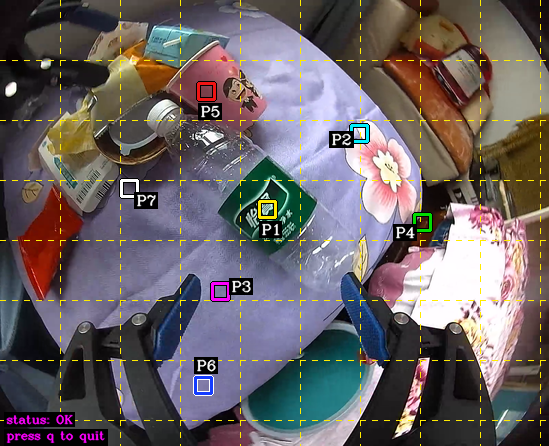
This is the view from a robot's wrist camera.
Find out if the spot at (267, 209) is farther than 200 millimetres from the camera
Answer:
no
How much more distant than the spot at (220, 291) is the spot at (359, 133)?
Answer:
78 millimetres
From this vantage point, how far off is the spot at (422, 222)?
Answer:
731 millimetres
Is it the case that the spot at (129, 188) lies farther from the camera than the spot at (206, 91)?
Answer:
yes
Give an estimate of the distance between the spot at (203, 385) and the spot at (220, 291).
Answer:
109 millimetres
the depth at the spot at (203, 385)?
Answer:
159 millimetres
